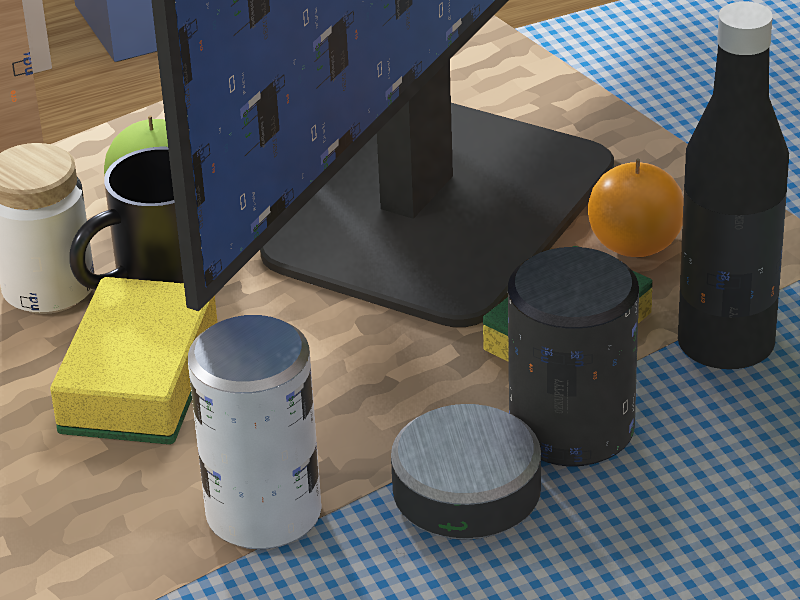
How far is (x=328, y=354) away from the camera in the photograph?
1480mm

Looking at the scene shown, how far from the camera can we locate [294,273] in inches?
60.52

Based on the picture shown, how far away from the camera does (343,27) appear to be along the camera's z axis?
1.390 meters

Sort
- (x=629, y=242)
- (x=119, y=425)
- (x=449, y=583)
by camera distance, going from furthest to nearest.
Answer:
(x=629, y=242) → (x=119, y=425) → (x=449, y=583)

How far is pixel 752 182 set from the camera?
4.497 ft

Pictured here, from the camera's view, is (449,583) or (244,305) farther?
(244,305)

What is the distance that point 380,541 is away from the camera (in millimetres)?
1344

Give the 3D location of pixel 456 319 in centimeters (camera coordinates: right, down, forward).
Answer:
(3.5, 1.2, 149.0)

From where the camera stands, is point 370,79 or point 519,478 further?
point 370,79

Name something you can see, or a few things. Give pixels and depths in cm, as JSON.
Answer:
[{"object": "can", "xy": [574, 353], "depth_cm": 133.2}, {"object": "bottle", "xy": [734, 204], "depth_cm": 138.0}]

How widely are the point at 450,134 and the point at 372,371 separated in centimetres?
20.4

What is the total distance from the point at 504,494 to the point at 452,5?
1.150ft

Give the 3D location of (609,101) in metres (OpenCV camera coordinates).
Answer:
(0.149, -0.141, 1.697)

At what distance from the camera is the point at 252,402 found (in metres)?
1.272

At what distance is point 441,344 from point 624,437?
0.495 ft

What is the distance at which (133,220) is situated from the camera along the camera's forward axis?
4.877ft

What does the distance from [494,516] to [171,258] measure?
0.982ft

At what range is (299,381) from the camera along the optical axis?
128.2cm
